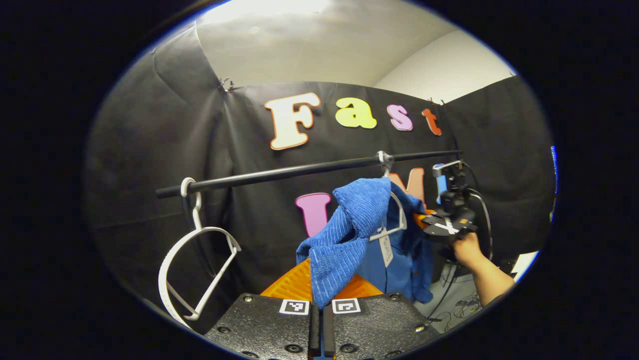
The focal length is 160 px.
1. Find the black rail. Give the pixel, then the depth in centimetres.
column 299, row 172, 23 cm
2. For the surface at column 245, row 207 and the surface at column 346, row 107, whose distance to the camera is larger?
surface at column 346, row 107
